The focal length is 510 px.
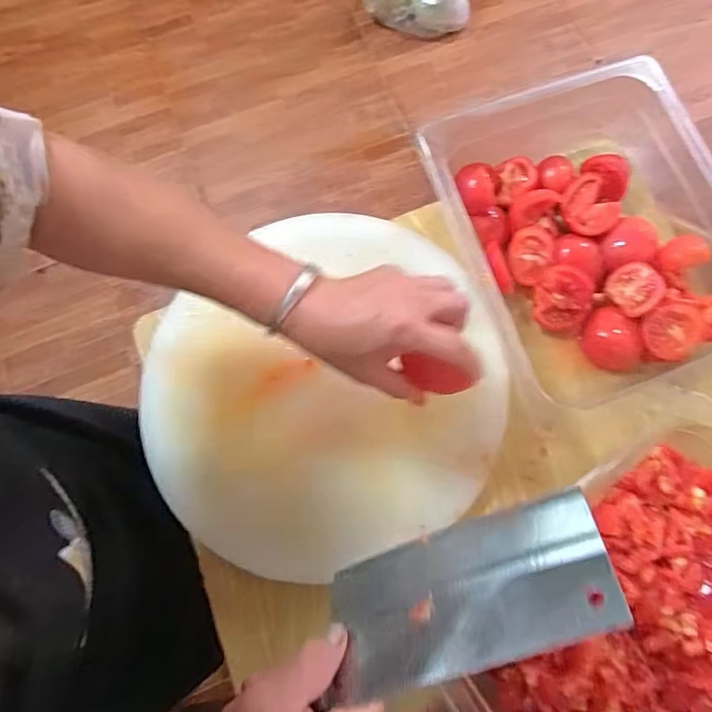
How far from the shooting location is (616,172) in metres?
0.500

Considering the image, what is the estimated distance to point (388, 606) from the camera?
0.357 metres

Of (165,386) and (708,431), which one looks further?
(165,386)

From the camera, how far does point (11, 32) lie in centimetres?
153.4

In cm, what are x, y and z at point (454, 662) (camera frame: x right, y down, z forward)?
(6.1, 17.8, 30.8)

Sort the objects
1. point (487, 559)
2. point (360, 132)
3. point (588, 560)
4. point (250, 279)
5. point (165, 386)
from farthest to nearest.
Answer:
1. point (360, 132)
2. point (165, 386)
3. point (250, 279)
4. point (487, 559)
5. point (588, 560)

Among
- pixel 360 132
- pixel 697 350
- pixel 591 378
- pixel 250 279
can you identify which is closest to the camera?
pixel 250 279

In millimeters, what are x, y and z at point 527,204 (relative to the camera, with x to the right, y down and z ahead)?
(182, -160, 504)

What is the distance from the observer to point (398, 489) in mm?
509

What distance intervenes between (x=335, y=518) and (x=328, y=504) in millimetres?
15

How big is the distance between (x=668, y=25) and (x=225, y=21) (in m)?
1.331

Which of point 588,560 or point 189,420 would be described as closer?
point 588,560

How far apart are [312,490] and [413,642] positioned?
0.696 feet

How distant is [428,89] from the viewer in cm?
143.4

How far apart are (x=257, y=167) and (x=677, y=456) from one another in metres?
1.314

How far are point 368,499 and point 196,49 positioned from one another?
1.519m

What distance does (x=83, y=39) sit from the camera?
5.074 feet

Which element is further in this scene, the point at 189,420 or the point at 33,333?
the point at 33,333

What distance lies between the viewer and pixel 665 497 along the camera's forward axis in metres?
0.435

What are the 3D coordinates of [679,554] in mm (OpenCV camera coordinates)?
(279, 170, 415)

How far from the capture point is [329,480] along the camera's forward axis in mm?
523

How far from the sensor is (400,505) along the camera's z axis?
0.503 metres

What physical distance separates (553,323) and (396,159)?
1008mm
